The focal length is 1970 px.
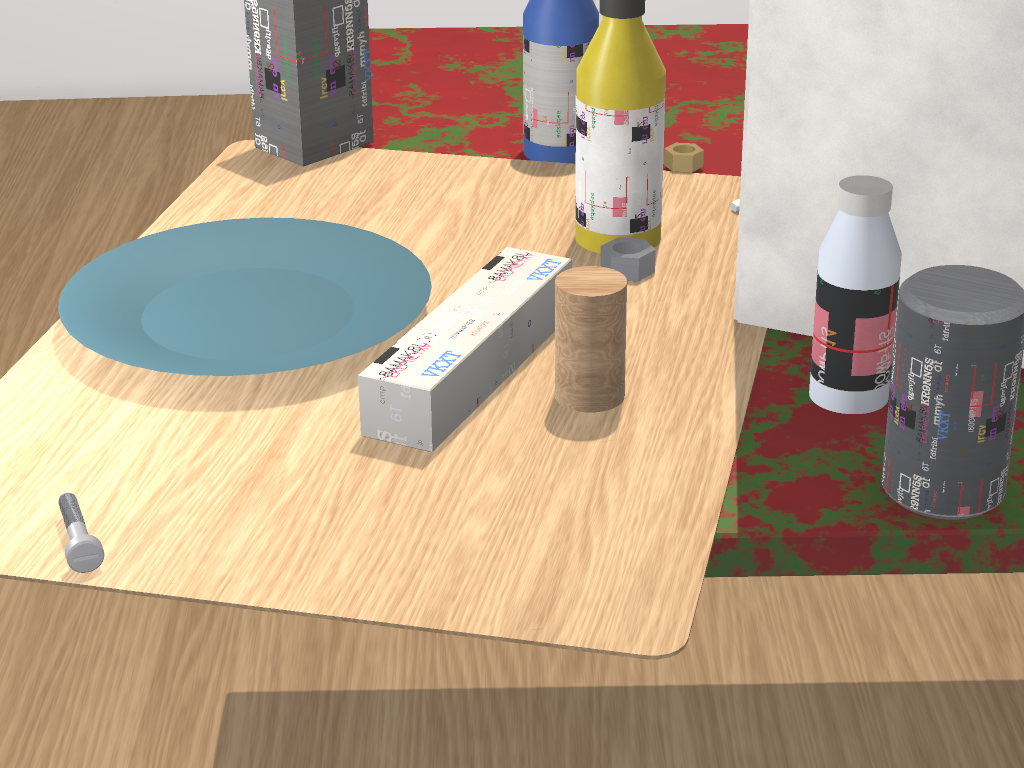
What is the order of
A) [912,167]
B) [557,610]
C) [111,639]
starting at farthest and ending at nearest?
[111,639] > [912,167] > [557,610]

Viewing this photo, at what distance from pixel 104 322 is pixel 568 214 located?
354 millimetres

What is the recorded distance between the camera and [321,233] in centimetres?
134.3

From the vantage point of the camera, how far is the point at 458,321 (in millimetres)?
1166

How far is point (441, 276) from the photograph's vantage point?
4.325 feet

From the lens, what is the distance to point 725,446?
3.651 feet

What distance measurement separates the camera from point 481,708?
6.677 feet

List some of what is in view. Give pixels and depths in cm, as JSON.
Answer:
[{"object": "nut", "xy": [683, 157], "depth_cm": 147.4}, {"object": "box", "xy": [461, 351], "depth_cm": 113.1}]

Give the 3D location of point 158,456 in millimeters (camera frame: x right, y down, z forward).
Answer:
(-199, 41, 1108)

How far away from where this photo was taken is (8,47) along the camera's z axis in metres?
3.640

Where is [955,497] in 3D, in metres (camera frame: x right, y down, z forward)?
(0.233, 0.060, 1.035)

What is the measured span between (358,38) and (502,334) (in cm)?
41.5

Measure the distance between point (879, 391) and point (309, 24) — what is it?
21.49 inches

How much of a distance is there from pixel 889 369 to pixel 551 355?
20.7 cm

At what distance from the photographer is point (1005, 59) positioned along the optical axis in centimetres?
110.7

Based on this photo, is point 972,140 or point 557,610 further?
point 972,140

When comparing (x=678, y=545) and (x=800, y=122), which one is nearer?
(x=678, y=545)

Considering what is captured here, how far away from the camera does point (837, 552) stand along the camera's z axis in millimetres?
1041
